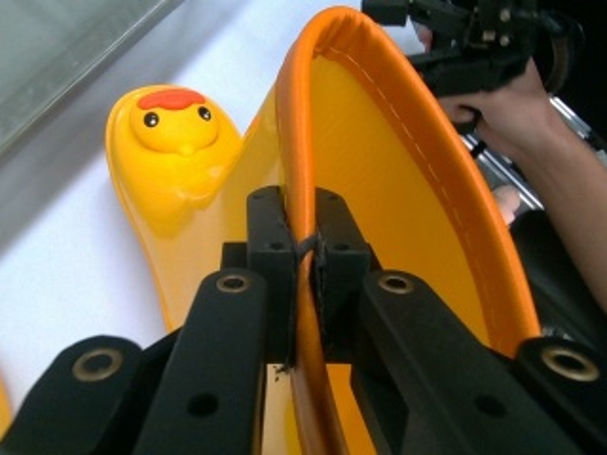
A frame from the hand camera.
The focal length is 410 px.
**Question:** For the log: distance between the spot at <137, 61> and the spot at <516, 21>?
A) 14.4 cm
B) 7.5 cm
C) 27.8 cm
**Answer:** C

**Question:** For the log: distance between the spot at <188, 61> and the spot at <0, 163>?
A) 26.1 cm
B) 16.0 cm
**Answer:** B

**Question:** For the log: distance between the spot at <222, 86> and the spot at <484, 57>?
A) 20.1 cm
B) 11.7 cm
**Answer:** A

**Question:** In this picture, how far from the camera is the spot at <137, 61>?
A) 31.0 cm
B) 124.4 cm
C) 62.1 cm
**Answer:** A

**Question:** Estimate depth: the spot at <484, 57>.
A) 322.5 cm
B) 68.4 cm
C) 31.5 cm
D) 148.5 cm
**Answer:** C

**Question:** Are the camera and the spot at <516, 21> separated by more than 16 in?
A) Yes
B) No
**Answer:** B

